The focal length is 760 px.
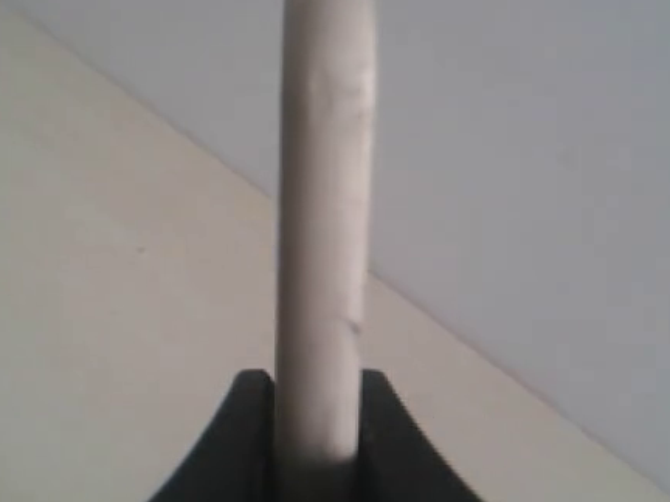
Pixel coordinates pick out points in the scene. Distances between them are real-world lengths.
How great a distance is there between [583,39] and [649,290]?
5.22 inches

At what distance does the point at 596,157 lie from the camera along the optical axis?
1.272 ft

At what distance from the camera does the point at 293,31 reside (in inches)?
3.15

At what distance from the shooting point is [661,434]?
42.9 centimetres

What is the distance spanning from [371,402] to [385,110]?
33.9 centimetres

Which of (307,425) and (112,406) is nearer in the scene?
(307,425)

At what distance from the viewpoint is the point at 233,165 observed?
485mm

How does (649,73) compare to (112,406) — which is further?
(649,73)

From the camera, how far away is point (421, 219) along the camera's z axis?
443 millimetres

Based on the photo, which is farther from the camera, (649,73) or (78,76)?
(78,76)

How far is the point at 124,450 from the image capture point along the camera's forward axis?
0.926 ft

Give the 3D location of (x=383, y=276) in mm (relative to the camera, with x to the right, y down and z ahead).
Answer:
(30, 16, 469)

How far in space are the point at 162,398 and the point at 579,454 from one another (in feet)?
0.778

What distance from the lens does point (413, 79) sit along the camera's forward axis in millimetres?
414

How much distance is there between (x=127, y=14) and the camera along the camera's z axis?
1.563 feet

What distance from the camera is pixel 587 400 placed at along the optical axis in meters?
0.441

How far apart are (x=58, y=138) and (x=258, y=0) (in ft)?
0.453

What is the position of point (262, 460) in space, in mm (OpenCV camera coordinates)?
(-9, 25, 91)

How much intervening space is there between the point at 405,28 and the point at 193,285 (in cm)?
17.6

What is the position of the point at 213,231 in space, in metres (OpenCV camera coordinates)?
(-0.068, -0.011, 0.421)

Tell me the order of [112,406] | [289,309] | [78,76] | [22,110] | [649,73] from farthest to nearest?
1. [78,76]
2. [22,110]
3. [649,73]
4. [112,406]
5. [289,309]

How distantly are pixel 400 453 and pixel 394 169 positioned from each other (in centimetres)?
35.5

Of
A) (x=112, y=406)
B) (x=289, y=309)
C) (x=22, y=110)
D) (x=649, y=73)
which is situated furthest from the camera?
(x=22, y=110)
